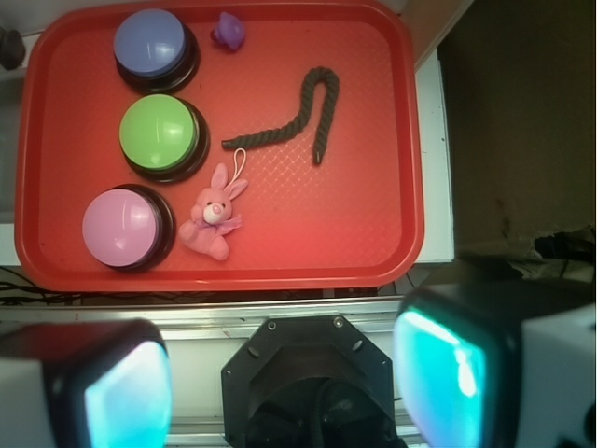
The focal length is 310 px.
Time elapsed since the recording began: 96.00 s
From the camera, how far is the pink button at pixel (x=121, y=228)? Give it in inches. 10.4
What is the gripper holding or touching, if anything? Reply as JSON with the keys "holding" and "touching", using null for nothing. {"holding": null, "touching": null}
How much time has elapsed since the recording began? 96.00 s
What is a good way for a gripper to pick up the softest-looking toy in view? Close gently around its body so that it is held without being squashed.
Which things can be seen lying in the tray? three round buttons, plush rabbit, dark rope, small purple object
